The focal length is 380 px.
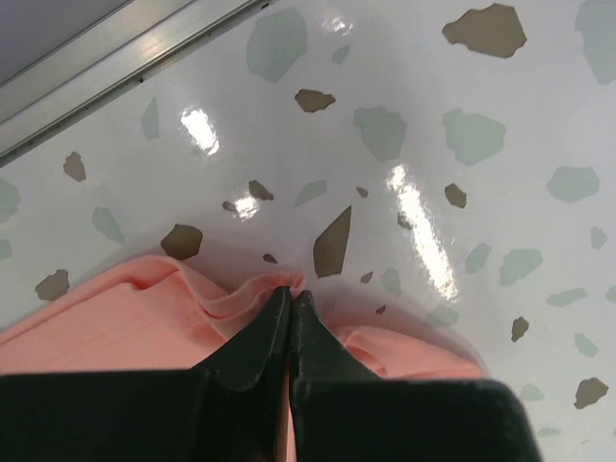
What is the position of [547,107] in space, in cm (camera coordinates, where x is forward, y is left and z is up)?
(12.9, -8.1, 4.4)

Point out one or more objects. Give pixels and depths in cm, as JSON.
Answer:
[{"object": "metal rail", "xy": [107, 67], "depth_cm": 14.4}, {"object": "pink cloth", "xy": [115, 326], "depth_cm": 16.2}]

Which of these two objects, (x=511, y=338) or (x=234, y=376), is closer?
(x=234, y=376)

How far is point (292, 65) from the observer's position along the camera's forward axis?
126 mm

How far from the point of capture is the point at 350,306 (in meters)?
0.163

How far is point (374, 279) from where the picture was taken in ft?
0.516

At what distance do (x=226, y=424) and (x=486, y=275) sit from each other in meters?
0.137

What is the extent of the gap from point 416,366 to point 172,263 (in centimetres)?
11.5

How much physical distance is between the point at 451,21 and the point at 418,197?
5.9 cm

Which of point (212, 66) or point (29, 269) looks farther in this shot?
point (29, 269)

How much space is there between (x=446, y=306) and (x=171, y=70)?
0.141 m

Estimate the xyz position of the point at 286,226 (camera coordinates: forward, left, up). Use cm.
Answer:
(14.9, 1.1, 0.3)

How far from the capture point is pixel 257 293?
0.509 ft

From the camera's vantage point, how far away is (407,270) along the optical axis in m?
0.155

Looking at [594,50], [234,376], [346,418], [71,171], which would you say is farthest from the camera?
[71,171]

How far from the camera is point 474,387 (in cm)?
3.3

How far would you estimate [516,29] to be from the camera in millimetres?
120

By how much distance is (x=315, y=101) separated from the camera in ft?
0.426
